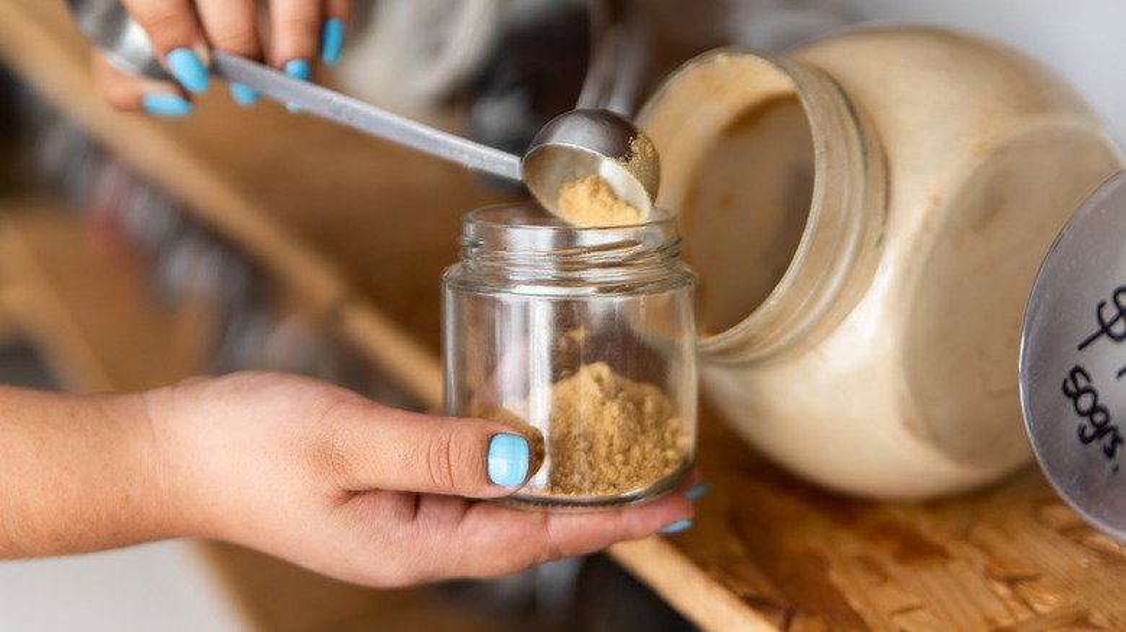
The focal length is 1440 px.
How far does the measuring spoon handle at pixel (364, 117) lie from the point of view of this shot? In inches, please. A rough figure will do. Close to 18 inches.
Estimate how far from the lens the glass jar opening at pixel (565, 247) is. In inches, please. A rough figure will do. Close to 16 inches.
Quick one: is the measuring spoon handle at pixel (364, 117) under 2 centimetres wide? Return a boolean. True
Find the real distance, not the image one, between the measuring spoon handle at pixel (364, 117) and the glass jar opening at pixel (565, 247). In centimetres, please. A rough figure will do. That's roughly 8 centimetres.
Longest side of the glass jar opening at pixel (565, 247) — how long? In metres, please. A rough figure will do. 0.06 metres or so.
